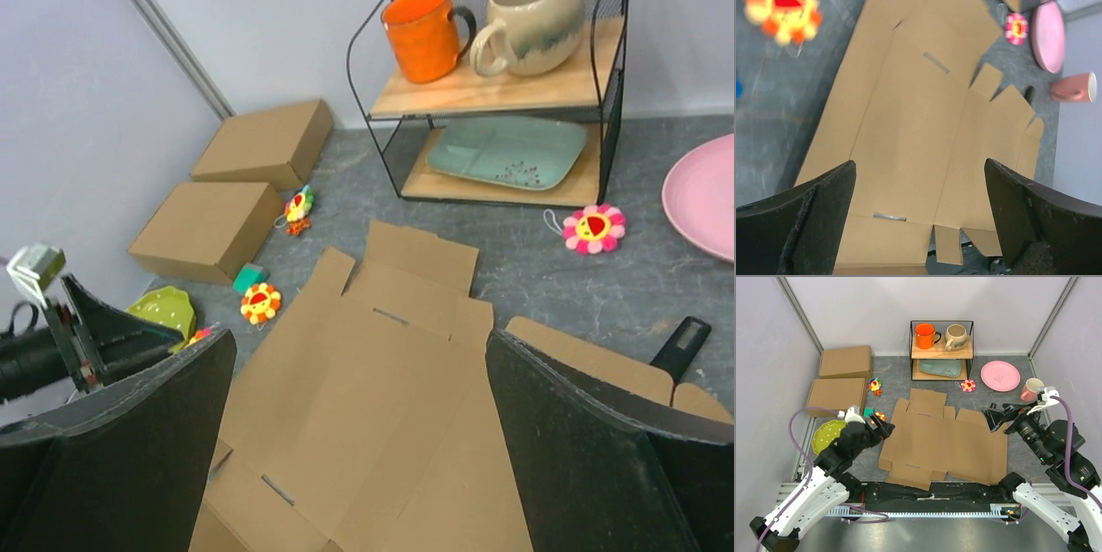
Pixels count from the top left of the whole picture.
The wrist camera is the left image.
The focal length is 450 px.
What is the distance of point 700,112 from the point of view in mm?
615

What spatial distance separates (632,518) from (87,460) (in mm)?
87

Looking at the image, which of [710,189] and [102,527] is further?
[710,189]

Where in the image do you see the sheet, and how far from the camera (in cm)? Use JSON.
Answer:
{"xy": [402, 391], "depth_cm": 53.9}

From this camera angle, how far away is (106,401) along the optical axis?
0.089 meters

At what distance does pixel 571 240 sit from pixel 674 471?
548 mm

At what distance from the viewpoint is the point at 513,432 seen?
124mm

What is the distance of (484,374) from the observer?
514mm

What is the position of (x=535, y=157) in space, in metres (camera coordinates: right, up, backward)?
(0.242, 0.171, -0.636)

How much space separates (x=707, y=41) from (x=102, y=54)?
949 mm

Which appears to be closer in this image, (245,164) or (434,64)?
(434,64)

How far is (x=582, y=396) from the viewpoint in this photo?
89mm

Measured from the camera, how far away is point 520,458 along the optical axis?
11.8 cm

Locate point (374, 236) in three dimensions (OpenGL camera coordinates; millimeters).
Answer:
(14, 59, -653)

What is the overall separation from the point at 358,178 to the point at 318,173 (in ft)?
0.324

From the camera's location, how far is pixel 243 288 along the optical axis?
0.727m

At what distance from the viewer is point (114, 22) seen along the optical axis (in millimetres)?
818

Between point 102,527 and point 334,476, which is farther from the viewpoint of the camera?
point 334,476
